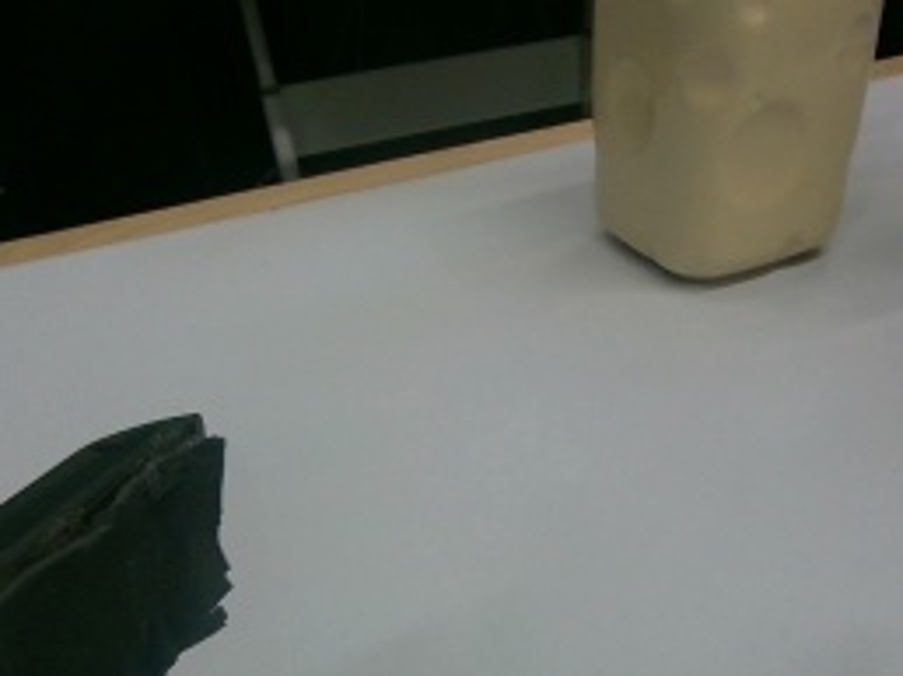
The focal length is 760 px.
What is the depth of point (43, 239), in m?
0.437
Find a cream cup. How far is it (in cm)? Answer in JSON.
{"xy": [729, 134], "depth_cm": 26.0}
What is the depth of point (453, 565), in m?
0.193
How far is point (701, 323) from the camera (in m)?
0.279
